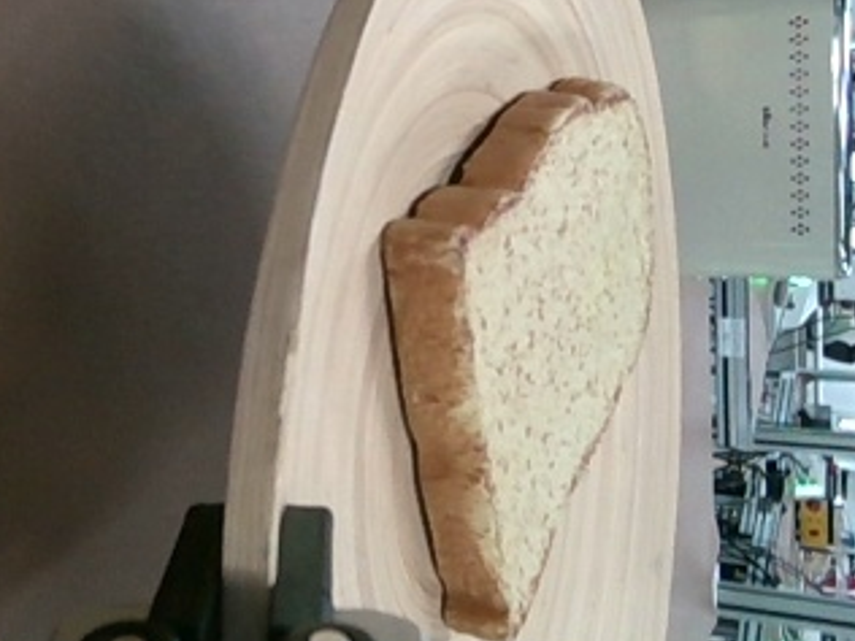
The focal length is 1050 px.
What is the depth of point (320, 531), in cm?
15.1
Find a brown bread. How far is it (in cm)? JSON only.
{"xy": [542, 309], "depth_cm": 23.9}
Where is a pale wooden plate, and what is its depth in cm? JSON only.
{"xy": [447, 9], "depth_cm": 21.9}
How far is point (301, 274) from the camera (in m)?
0.146
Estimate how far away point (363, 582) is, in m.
0.199
